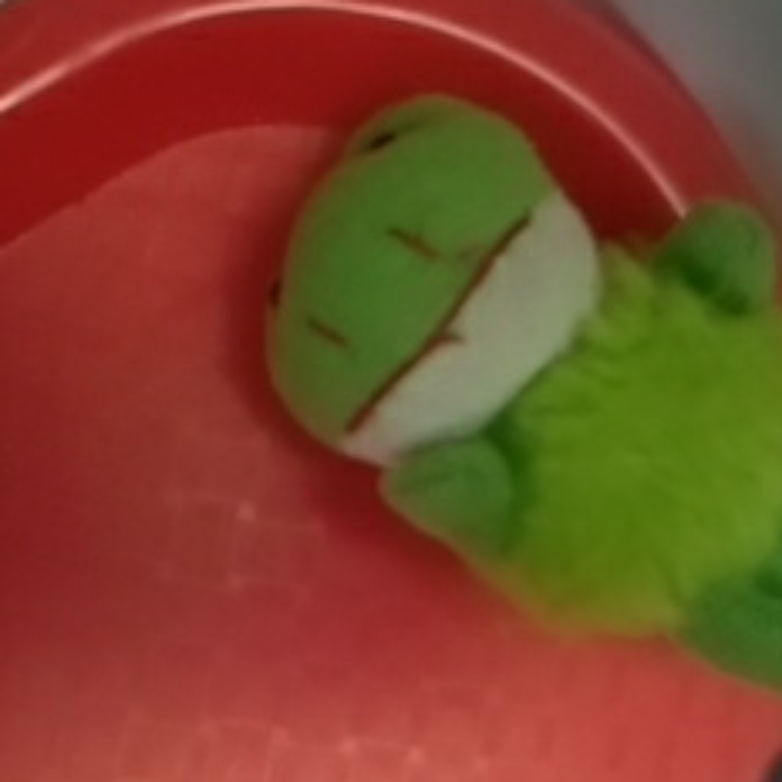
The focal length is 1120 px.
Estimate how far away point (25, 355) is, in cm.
12.1
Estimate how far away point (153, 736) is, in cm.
12.3
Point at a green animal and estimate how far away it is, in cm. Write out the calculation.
Position in the image: (611, 423)
Endpoints: (547, 622), (703, 205)
Apparent span = √((703 − 547)² + (622 − 205)²) = 445 px
Real span ≈ 4.4 cm
Distance from the camera = focal length × real span / apparent span = 1120 × 4.4 / 445 = 11.1 cm
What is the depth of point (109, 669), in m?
0.12
